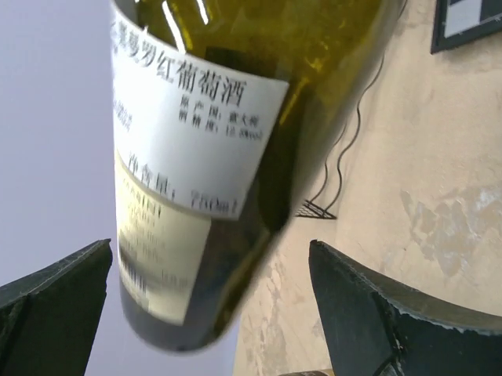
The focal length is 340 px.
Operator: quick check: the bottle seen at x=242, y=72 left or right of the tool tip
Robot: right
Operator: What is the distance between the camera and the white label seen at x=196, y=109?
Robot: 0.076 meters
